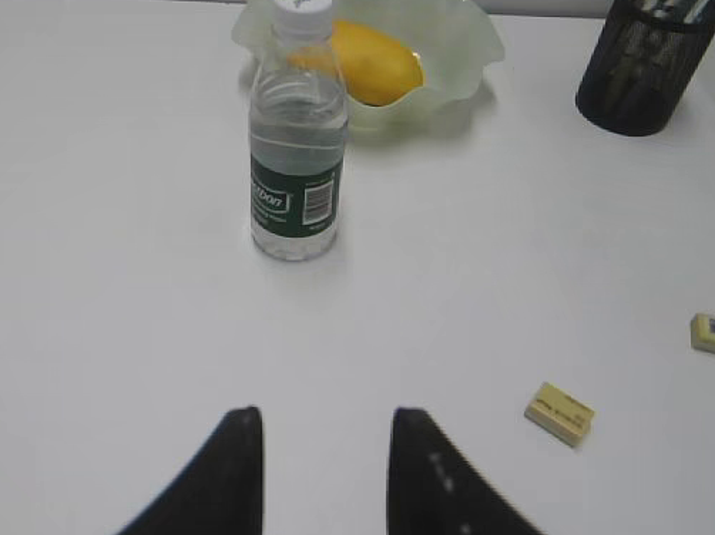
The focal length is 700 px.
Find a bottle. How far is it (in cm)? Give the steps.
Pixel: (298, 140)
Endpoints: (248, 115), (348, 115)
Apparent size = 348 - 248 = 100 px
Actual size ≈ 5.7 cm
Depth = focal length * actual size / apparent size = 700 * 5.7 / 100 = 39.9 cm
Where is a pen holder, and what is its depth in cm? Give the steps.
Pixel: (643, 59)
Endpoints: (599, 39), (690, 74)
Apparent size = sqrt((690 - 599)^2 + (74 - 39)^2) = 97 px
Actual size ≈ 7.4 cm
Depth = focal length * actual size / apparent size = 700 * 7.4 / 97 = 53.4 cm
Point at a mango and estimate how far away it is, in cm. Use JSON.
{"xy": [373, 59], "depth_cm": 55.4}
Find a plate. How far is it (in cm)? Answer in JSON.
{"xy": [469, 41], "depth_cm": 60.7}
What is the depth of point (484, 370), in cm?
42.0
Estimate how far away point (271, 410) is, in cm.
39.3
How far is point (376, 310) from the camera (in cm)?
44.6
